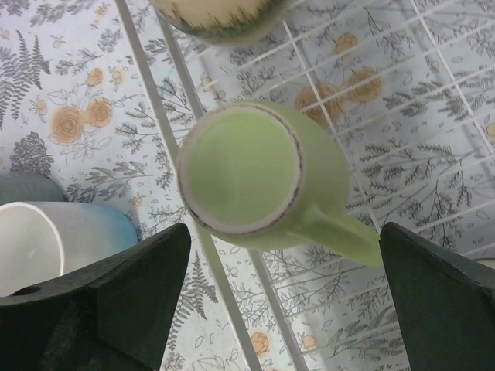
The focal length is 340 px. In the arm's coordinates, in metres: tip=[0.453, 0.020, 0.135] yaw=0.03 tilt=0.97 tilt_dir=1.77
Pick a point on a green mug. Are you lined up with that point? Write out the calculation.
Green mug: pixel (263, 171)
Going straight down, the gripper lands at: (284, 230)
Error right in the image ≈ -0.003 m
Error up in the image ≈ 0.024 m
Image right, in the arm's axes = (cos(yaw), sin(yaw)) = (cos(0.03), sin(0.03)) = (1.000, 0.030)
Image up, in the arm's axes = (-sin(yaw), cos(yaw)) = (-0.030, 1.000)
Move = error right × image right + error up × image up = -0.003 × (1.000, 0.030) + 0.024 × (-0.030, 1.000) = (-0.004, 0.024) m
Target = tip + move = (0.453, 0.020) + (-0.004, 0.024) = (0.449, 0.044) m
Length of the move = √((-0.004)² + 0.024²) = 0.024 m
Lined up (within 0.02 m)? 0.024 ≥ 0.02, so no
